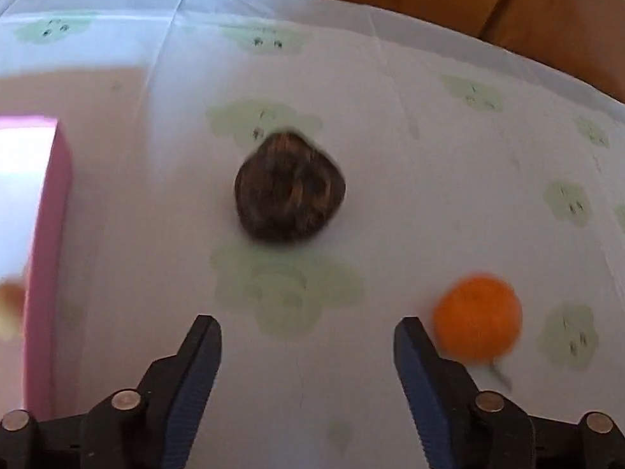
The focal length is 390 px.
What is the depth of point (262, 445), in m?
0.13
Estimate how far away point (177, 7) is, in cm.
27.0
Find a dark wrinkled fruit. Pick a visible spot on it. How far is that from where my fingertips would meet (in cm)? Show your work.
Where the fingertips would meet: at (305, 322), depth ≈ 13.1 cm
Dark wrinkled fruit: at (290, 194), depth ≈ 16.8 cm
Ahead = object depth - fingertip depth = 16.8 - 13.1 = 3.7 cm
Right of the fingertips ≈ -0.7 cm
Down from the fingertips ≈ -4.6 cm
Straight-line distance = √(ahead² + right² + down²) = √(3.7² + (-0.7)² + (-4.6)²) = 5.9 cm
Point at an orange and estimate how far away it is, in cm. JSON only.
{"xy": [479, 317], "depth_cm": 15.1}
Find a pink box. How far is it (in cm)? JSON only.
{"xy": [51, 274], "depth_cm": 13.4}
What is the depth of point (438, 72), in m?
0.31
